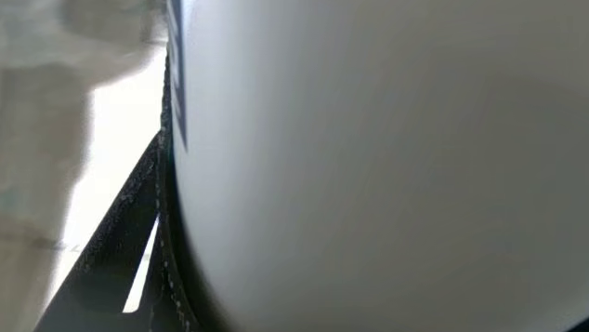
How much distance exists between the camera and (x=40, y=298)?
0.564 metres

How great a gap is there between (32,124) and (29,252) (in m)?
0.134

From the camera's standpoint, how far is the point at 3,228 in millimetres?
572

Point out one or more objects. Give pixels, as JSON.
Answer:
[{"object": "cleaner", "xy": [453, 116]}]

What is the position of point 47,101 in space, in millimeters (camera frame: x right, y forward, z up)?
(-260, 620, 67)

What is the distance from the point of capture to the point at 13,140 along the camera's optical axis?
599 millimetres

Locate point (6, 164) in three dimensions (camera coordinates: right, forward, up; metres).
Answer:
(-0.291, 0.590, 0.002)

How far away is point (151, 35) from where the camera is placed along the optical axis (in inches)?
26.54

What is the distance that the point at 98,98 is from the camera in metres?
0.637

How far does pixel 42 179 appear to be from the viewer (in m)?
0.596

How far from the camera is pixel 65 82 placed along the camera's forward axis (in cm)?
63.1

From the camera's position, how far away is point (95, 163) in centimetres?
61.6
